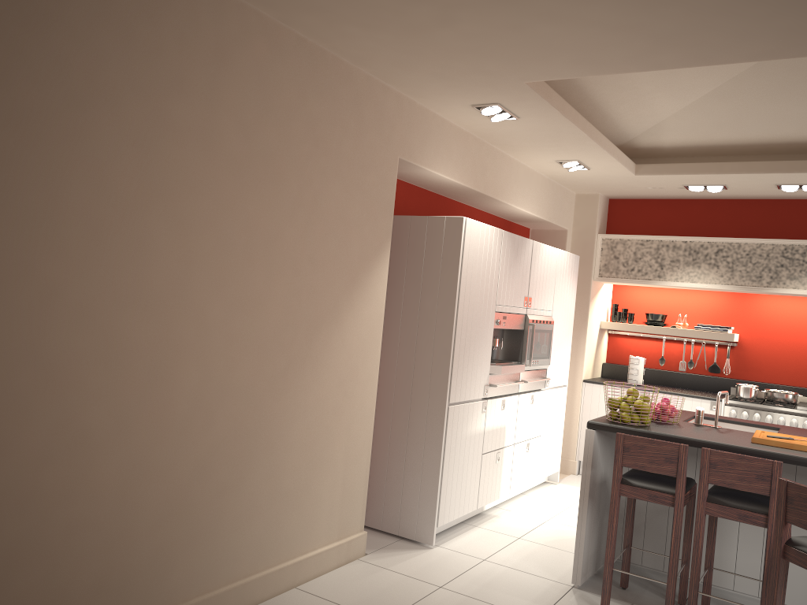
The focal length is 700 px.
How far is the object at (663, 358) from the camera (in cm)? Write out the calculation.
Endpoints: (683, 339), (683, 372)
Physical size ≈ 36.5 cm
Size in the image = 372 − 339 = 33 px
Depth = focal length × physical size / size in the image = 700 × 36.5 / 33 = 774.2 cm
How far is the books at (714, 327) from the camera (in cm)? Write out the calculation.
Endpoints: (694, 326), (733, 329)
Physical size ≈ 41.3 cm
Size in the image = √((733 − 694)² + (329 − 326)²) = 39 px
Depth = focal length × physical size / size in the image = 700 × 41.3 / 39 = 741.3 cm
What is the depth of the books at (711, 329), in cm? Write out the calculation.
Endpoints: (694, 326), (733, 330)
Physical size ≈ 41.7 cm
Size in the image = √((733 − 694)² + (330 − 326)²) = 39 px
Depth = focal length × physical size / size in the image = 700 × 41.7 / 39 = 748.5 cm
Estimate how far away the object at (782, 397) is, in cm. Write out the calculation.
Endpoints: (759, 393), (798, 400)
Physical size ≈ 38.7 cm
Size in the image = √((798 − 759)² + (400 − 393)²) = 40 px
Depth = focal length × physical size / size in the image = 700 × 38.7 / 40 = 677.3 cm
